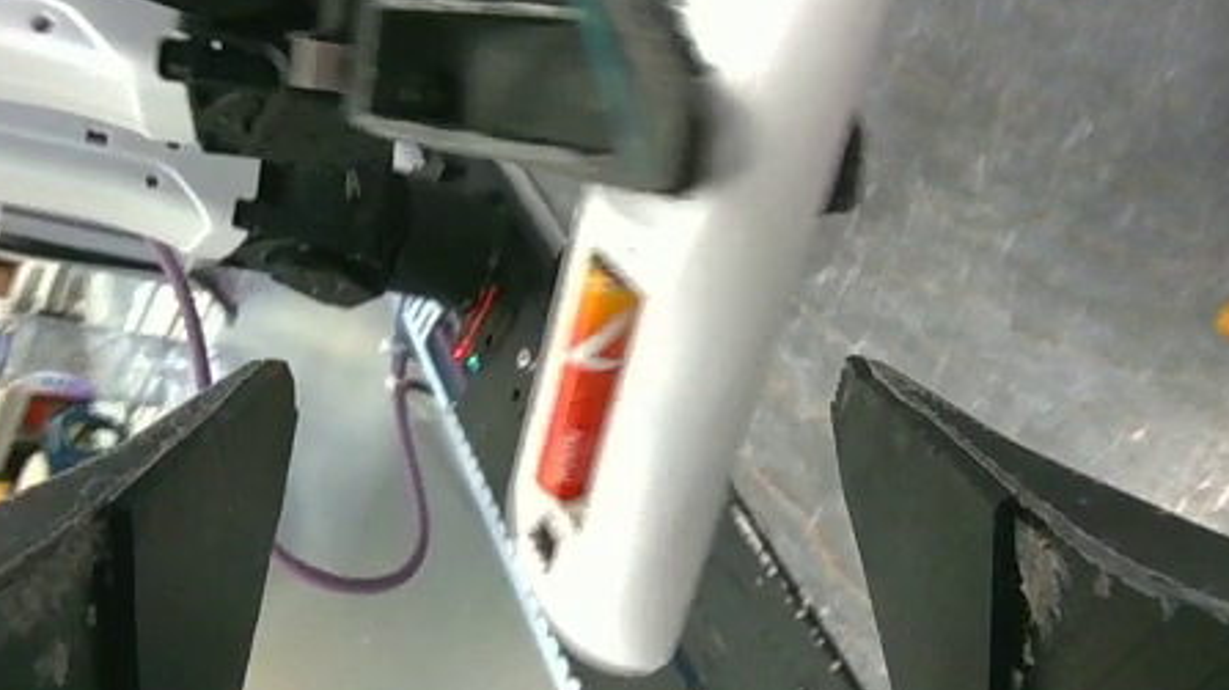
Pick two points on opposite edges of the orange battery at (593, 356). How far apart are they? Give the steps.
Actual size ≈ 3.9 cm
Endpoints: (554, 499), (616, 276)
Size in pixels = √((616 - 554)² + (499 - 276)²) = 231 px
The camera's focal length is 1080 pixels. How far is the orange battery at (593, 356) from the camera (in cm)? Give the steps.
Depth = focal length · actual size / size in pixels = 1080 · 3.9 / 231 = 18.2 cm
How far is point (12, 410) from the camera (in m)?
1.368
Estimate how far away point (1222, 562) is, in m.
0.079
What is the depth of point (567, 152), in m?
0.159
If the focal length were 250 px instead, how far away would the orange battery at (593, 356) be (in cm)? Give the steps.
Depth = focal length · actual size / size in pixels = 250 · 3.9 / 231 = 4.2 cm
